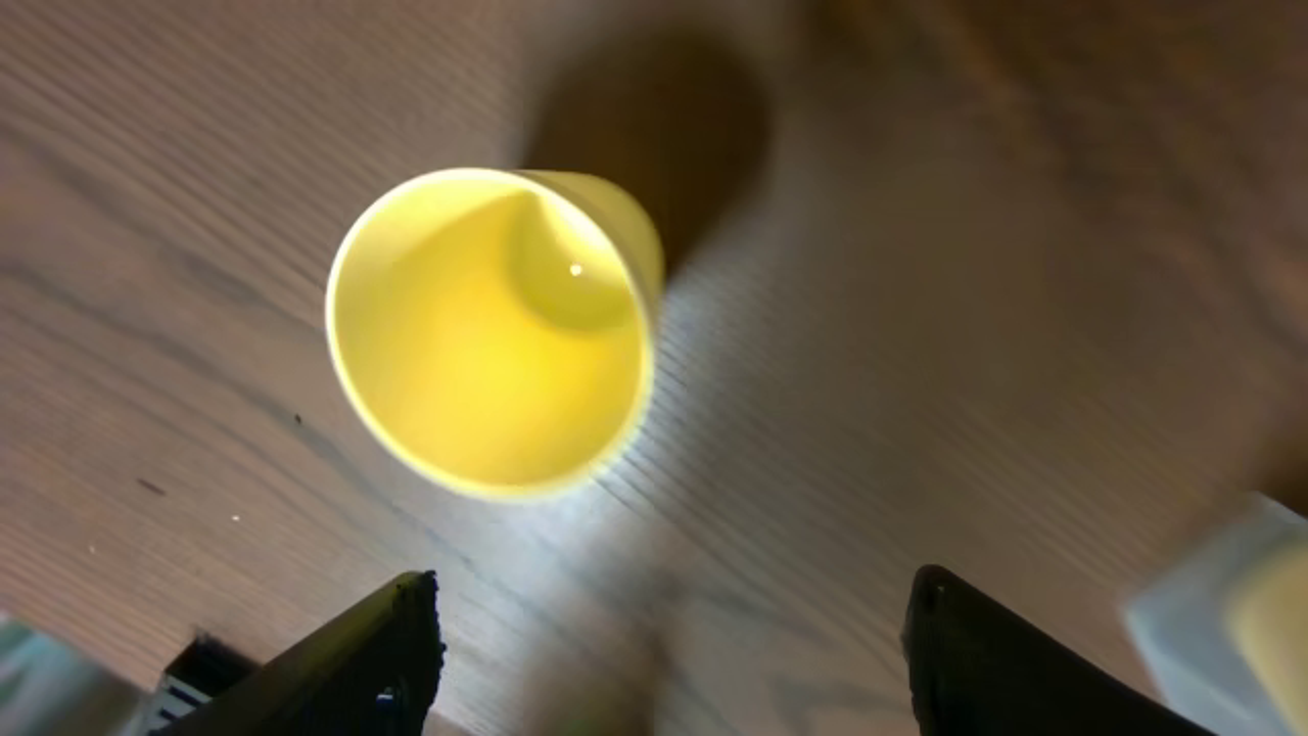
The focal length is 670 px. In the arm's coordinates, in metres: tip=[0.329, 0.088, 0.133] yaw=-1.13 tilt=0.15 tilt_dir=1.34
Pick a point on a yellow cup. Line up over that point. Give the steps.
Yellow cup: pixel (497, 279)
Spot straight below the gripper: (706, 321)
Gap right in the image ≈ -0.068 m
Gap up in the image ≈ 0.015 m
Image right, in the arm's axes = (cos(yaw), sin(yaw)) = (cos(-1.13), sin(-1.13)) = (0.427, -0.904)
Image up, in the arm's axes = (-sin(yaw), cos(yaw)) = (0.904, 0.427)
Move = gap right * image right + gap up * image up = -0.068 * (0.427, -0.904) + 0.015 * (0.904, 0.427) = (-0.015, 0.068) m
Goal = tip + move = (0.329, 0.088) + (-0.015, 0.068) = (0.314, 0.156) m
Length of the move = sqrt((-0.015)^2 + 0.068^2) = 0.070 m
Lined up already (within 0.02 m)? 0.070 >= 0.02, so no
